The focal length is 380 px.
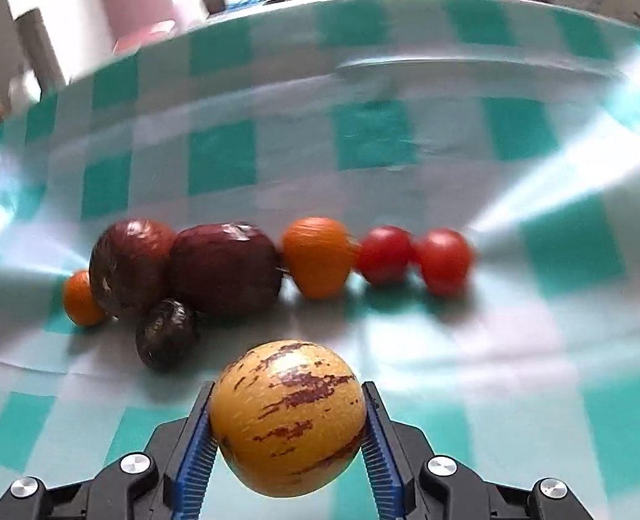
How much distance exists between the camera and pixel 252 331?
20.6 cm

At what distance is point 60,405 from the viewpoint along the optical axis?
0.580 ft

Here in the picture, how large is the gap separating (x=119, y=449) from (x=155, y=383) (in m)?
0.042

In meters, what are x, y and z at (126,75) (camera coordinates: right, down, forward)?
(-0.180, -0.183, 0.301)

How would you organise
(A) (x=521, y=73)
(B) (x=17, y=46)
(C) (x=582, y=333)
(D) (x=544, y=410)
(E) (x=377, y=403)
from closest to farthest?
(E) (x=377, y=403)
(D) (x=544, y=410)
(C) (x=582, y=333)
(A) (x=521, y=73)
(B) (x=17, y=46)

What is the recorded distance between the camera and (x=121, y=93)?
300 mm

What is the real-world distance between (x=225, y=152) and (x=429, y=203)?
0.152 metres

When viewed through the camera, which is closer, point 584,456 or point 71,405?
point 584,456

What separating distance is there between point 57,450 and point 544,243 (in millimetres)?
297

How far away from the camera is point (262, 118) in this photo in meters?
0.274

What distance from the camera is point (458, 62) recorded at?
0.852 ft

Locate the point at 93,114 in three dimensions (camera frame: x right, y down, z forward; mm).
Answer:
(-216, -149, 304)

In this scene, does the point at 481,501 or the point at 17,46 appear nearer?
the point at 481,501

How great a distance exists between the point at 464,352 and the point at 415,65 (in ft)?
0.711

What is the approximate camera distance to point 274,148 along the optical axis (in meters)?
0.268

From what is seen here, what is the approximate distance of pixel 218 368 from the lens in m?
0.187

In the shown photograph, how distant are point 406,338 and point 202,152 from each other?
0.667ft

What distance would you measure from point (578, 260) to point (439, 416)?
0.398 ft

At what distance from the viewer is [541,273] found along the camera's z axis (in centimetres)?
19.1

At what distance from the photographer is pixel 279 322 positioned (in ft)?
0.682

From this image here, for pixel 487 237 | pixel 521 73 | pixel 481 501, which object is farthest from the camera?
pixel 521 73

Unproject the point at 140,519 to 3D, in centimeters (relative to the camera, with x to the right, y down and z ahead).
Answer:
(-3.4, 4.9, 5.4)

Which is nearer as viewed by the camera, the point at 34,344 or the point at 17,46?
the point at 34,344
